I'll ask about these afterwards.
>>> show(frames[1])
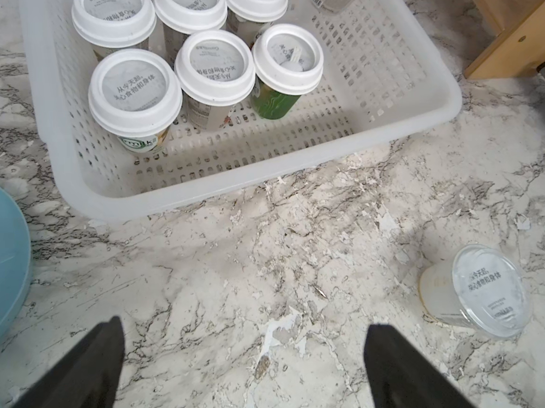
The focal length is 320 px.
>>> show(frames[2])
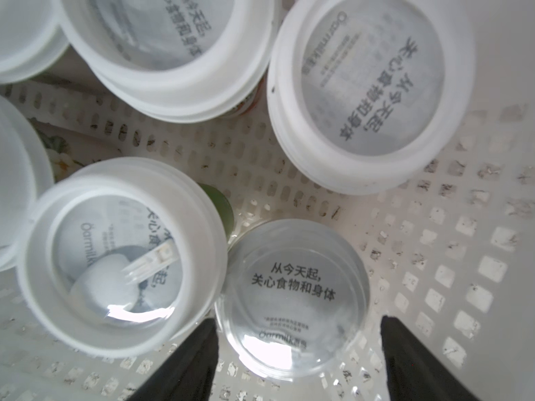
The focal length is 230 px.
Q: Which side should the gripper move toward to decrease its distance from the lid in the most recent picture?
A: right
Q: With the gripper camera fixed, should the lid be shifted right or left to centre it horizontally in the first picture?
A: right
